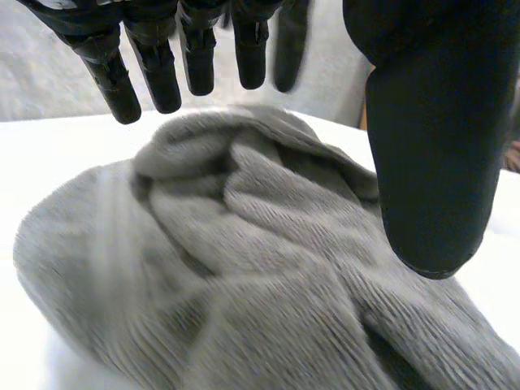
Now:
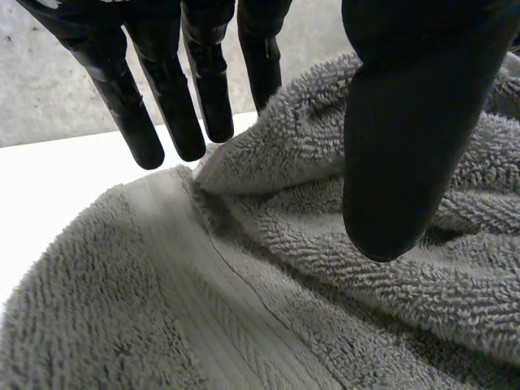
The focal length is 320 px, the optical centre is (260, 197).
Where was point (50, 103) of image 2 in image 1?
[79, 89]
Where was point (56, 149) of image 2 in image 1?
[79, 126]
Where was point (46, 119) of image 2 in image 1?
[75, 100]
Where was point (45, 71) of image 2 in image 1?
[77, 64]
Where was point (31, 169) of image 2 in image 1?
[58, 140]
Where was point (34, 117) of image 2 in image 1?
[66, 98]
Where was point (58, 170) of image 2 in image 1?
[76, 143]
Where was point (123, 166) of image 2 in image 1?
[122, 145]
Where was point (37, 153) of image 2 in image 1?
[65, 127]
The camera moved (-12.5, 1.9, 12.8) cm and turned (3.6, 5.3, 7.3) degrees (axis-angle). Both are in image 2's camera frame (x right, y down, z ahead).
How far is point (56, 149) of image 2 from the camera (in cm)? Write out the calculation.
Same point in image 1: (79, 126)
Lens distortion: small
With the camera's turn undone = (79, 126) rotated by (-3.6, -5.3, -7.3) degrees = (33, 170)
Shift in x = 33 - 56 = -23 px
Pixels from centre = 33 - 260 = -227 px
Depth = (focal length · move right - pixels from centre · move ahead) / shift = (320 · (-12.5) - (-227) · 12.8) / (-23) = (-4000 - (-2905.6)) / (-23) = -1094.4 / (-23) = 47.6 cm
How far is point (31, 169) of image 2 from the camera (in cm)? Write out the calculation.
Same point in image 1: (58, 140)
Lens distortion: small
With the camera's turn undone = (58, 140) rotated by (-3.6, -5.3, -7.3) degrees = (11, 187)
Shift in x = 11 - 31 = -20 px
Pixels from centre = 11 - 260 = -249 px
Depth = (focal length · move right - pixels from centre · move ahead) / shift = (320 · (-12.5) - (-249) · 12.8) / (-20) = (-4000 - (-3187.2)) / (-20) = -812.8 / (-20) = 40.6 cm
